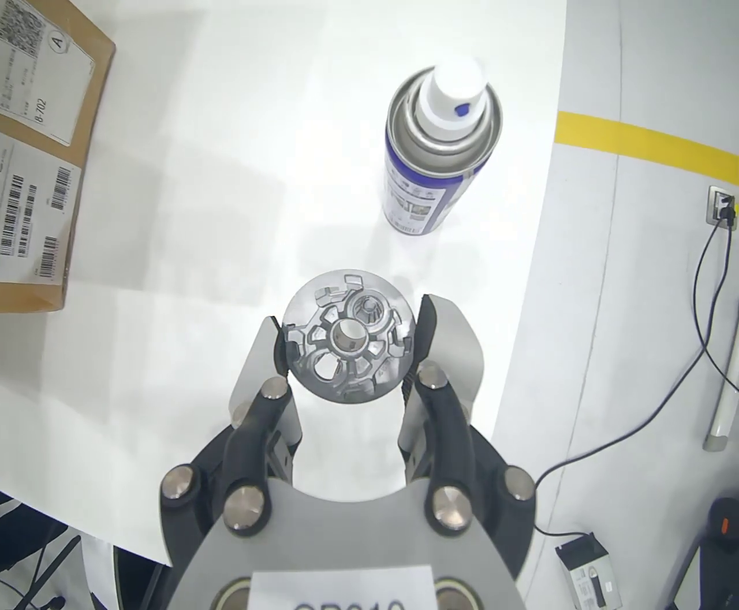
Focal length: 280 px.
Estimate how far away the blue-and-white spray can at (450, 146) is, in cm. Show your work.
True span ≈ 3.9 cm
Edge pixels: (386, 144), (494, 148)
Apparent span = √((494 - 386)² + (148 - 144)²) = 108 px
Distance = focal length · true span / apparent span = 280 · 3.9 / 108 = 10.1 cm
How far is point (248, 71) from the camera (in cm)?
20.0
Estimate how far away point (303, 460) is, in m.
0.21
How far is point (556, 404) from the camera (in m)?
0.74
